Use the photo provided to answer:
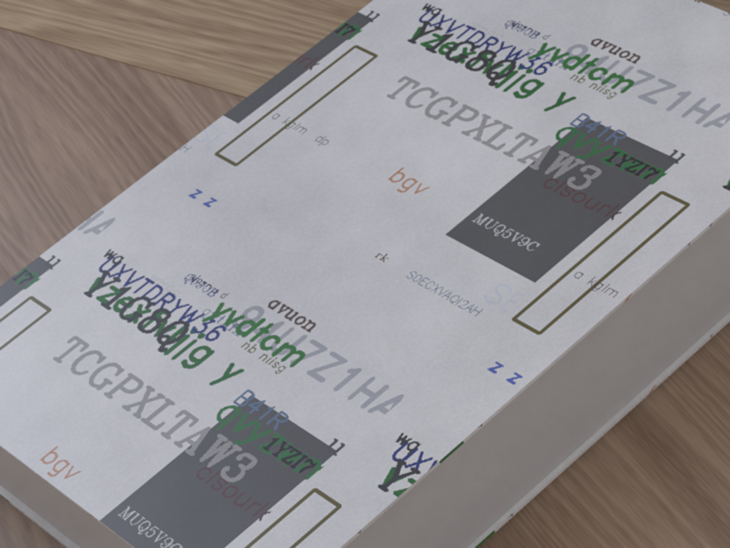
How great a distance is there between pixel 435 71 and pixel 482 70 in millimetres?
14

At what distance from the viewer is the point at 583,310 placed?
2.028 feet

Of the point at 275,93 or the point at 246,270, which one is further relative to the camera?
the point at 275,93

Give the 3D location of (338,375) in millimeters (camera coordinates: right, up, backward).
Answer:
(-7, -26, -624)

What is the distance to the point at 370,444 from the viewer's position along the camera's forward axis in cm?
60.4

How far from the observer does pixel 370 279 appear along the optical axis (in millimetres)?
648

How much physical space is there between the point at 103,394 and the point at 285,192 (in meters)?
0.082

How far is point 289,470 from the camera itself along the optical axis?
0.604 metres

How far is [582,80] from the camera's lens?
0.686 m

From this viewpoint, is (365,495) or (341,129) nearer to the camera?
(365,495)

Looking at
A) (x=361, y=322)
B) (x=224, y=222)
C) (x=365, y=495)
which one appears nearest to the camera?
(x=365, y=495)

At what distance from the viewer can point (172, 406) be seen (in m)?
0.633

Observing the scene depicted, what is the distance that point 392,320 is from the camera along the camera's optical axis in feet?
2.081

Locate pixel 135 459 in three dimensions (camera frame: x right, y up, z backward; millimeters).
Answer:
(-58, -47, -622)

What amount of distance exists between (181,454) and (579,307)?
0.106m

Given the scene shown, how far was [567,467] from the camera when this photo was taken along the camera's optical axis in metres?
0.628

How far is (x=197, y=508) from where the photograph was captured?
603mm

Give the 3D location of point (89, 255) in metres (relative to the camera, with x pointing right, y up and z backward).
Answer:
(-0.077, 0.005, -0.688)

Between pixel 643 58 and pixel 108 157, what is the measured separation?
0.185 meters

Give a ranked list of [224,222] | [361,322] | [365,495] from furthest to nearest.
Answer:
[224,222] > [361,322] > [365,495]

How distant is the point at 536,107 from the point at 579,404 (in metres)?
0.099

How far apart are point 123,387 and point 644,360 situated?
135mm
